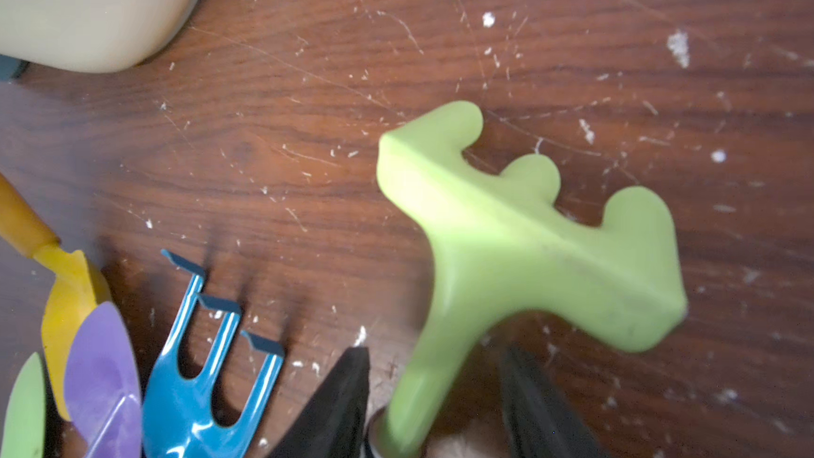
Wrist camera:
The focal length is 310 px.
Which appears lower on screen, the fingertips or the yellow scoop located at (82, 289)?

The fingertips.

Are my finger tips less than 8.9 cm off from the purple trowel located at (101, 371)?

Nope.

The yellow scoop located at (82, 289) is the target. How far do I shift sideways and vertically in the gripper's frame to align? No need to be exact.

Left: 21 cm, then down: 5 cm.

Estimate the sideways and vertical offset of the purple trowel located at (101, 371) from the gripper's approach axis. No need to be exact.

Left: 18 cm, then down: 7 cm.

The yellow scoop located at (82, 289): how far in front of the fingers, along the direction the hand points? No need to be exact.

8 cm.

